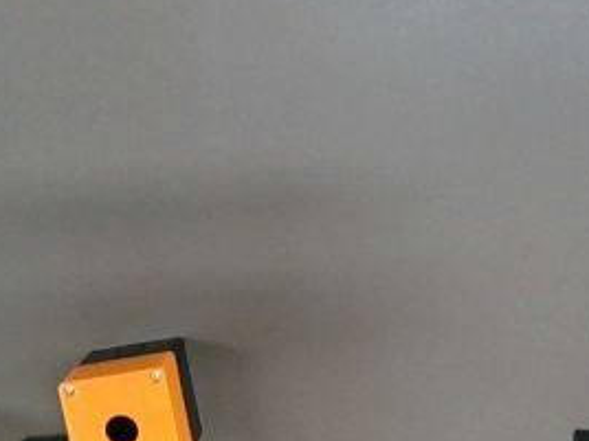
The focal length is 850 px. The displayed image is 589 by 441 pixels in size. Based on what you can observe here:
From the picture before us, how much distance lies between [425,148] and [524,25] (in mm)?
111

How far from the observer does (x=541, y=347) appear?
2.040 ft

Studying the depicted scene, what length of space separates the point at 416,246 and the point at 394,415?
0.423 feet

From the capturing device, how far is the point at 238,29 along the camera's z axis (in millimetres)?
594

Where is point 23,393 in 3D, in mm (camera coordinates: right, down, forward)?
(-198, 126, 663)

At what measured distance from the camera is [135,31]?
23.68 inches

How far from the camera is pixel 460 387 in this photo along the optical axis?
633 mm

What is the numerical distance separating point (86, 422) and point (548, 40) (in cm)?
40.8

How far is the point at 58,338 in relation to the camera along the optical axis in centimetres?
65.2

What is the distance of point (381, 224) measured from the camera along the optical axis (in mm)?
614

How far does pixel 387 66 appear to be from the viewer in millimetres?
590

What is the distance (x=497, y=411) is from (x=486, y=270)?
0.11 metres

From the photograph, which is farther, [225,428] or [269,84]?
[225,428]

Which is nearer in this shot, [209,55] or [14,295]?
[209,55]

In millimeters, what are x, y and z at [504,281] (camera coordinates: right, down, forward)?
(153, 44, 614)

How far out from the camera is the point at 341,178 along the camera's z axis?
609mm

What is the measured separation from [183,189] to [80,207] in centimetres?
7.6

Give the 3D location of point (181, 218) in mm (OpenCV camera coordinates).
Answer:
(-80, -3, 626)

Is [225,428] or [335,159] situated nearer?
[335,159]

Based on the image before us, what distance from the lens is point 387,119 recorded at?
598mm

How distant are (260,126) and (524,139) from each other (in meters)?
0.19
